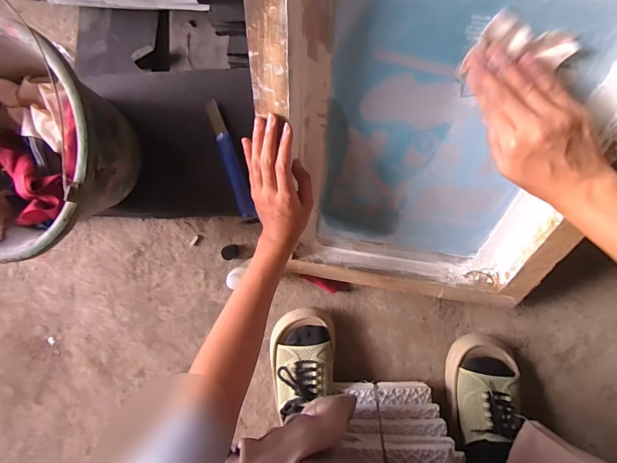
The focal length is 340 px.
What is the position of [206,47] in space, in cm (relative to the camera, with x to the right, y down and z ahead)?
(-16.8, -30.2, 55.9)

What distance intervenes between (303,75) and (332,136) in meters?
0.08

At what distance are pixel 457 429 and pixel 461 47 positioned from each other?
530mm

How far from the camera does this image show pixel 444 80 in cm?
32.9

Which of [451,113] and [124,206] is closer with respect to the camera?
[451,113]

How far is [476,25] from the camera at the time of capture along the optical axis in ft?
0.95

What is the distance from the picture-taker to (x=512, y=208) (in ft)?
1.38

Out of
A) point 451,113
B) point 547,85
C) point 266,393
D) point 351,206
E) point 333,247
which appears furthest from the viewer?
point 266,393

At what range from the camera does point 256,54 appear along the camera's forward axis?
298 mm

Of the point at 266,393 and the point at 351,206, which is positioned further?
the point at 266,393

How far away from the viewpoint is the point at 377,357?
0.57 m

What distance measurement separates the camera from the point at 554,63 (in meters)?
0.29

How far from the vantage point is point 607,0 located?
0.26 meters

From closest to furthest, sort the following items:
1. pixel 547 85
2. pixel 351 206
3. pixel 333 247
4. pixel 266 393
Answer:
pixel 547 85 < pixel 351 206 < pixel 333 247 < pixel 266 393

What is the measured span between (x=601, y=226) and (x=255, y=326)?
337mm

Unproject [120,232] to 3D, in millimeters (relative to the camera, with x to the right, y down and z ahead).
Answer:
(-332, 1, 601)

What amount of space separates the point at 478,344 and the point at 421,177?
28.2 cm

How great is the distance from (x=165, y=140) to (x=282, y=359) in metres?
0.39

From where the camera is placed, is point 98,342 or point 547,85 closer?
point 547,85

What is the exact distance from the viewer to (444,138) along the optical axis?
37.1 centimetres

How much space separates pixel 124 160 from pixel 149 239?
182 mm

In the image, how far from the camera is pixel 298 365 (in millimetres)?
518

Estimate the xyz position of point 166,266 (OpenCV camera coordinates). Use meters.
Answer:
(-0.252, 0.062, 0.603)
